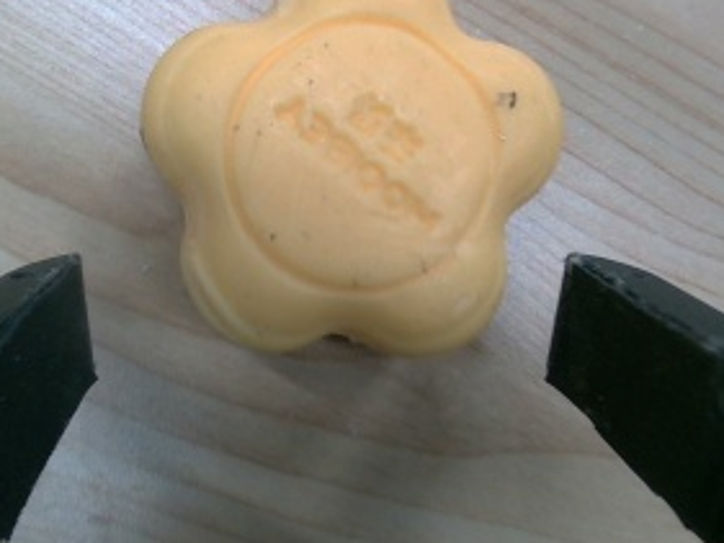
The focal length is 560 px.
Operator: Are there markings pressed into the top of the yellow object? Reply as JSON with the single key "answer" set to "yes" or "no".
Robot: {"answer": "yes"}
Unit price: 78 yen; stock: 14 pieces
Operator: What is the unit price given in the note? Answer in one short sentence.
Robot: The unit price is 78 yen.
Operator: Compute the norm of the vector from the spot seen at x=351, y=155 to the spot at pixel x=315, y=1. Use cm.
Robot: approximately 2.0 cm
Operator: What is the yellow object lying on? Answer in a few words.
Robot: On a wood-grain surface.
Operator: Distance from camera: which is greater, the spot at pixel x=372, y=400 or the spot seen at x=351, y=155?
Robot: the spot at pixel x=372, y=400
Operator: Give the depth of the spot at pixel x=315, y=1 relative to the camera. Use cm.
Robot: approximately 6.9 cm
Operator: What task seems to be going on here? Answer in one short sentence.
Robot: The gripper seems to be getting ready to pick up the object in front of it.
